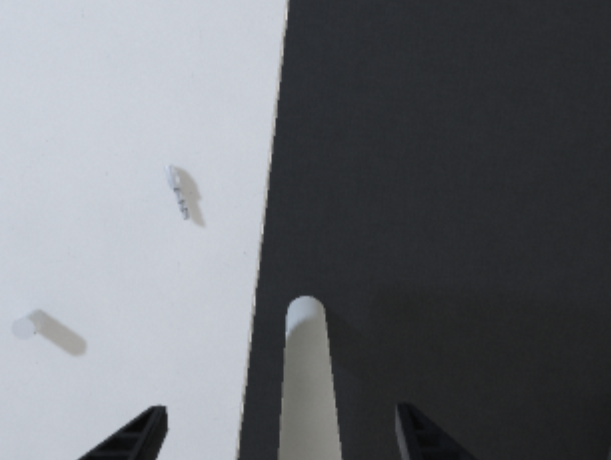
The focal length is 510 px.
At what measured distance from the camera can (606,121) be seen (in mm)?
1139

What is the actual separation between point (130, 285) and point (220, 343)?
3.98 inches

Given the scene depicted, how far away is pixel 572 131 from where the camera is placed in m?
1.145

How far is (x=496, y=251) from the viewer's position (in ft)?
3.986

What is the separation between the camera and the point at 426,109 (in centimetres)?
112.9

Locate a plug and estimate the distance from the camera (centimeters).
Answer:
[176, 189], 46.2 centimeters

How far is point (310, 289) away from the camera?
1234mm

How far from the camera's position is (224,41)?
0.438m

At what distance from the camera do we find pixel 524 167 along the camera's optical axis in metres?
1.165

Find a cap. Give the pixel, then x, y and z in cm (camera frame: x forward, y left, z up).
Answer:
(28, 323), at (47.8, 24.7, -8.1)

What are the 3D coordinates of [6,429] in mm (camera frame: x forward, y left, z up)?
(529, 287, -189)

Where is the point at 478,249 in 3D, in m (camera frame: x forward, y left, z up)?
(1.213, -0.411, -0.042)

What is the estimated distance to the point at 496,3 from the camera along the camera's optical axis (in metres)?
1.072
